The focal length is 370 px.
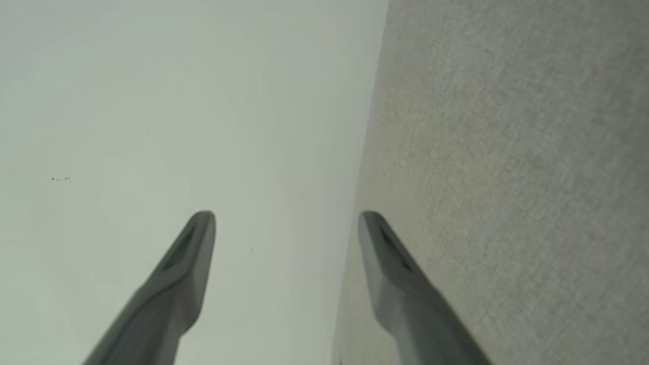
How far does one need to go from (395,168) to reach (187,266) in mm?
200

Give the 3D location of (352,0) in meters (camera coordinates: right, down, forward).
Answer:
(0.037, -0.250, 0.514)

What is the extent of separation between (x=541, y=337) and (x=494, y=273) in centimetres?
3.2

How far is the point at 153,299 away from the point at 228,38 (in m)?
0.50

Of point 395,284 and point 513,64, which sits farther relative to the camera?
point 513,64

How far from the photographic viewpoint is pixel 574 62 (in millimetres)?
134

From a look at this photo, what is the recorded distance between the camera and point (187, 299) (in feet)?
0.26

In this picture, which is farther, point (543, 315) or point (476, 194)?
point (476, 194)

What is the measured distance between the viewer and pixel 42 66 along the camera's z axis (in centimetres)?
47.5

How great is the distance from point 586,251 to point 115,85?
0.57 metres

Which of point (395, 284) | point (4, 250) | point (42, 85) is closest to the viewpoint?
point (395, 284)

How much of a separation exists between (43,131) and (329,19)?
0.46 metres

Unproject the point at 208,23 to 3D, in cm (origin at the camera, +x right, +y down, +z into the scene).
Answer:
(-16.0, -21.9, 49.3)

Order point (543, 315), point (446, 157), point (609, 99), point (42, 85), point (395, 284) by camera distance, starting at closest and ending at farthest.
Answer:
point (395, 284) → point (609, 99) → point (543, 315) → point (446, 157) → point (42, 85)

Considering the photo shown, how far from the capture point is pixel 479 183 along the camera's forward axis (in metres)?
0.18

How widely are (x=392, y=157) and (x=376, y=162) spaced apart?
0.03m

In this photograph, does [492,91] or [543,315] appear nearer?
[543,315]

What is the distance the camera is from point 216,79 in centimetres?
52.5

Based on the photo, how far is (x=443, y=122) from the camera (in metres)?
0.21

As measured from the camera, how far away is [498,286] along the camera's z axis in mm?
170

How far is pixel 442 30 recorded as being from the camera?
20.7 cm

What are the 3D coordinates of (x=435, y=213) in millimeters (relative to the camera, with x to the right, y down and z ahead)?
(62, 18, 214)

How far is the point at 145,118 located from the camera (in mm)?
533
